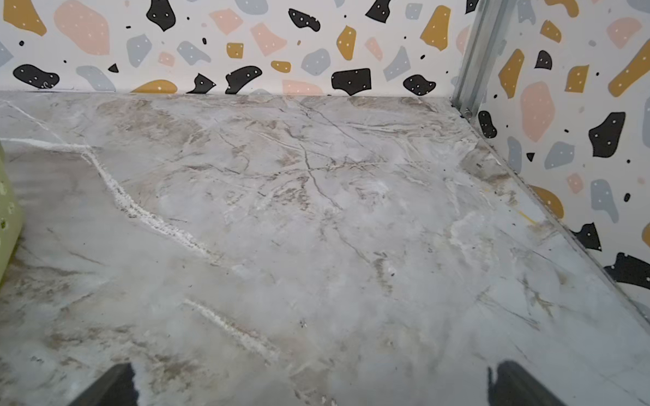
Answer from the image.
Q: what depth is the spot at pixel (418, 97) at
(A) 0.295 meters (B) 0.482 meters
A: (B)
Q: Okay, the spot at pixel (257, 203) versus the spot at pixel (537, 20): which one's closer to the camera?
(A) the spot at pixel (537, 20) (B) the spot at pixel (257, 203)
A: (B)
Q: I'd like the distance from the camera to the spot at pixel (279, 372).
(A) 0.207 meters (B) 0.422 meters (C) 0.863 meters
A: (A)
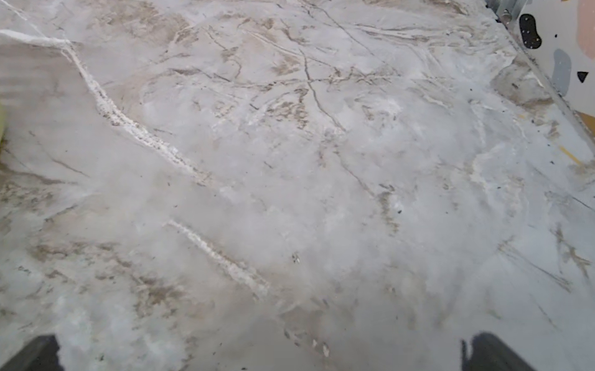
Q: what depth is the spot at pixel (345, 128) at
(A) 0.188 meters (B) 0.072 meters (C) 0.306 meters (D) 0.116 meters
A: (C)
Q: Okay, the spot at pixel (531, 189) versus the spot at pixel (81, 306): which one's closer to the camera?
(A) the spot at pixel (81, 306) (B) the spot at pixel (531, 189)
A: (A)
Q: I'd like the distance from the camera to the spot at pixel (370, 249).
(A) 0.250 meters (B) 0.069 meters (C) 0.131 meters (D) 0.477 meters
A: (A)
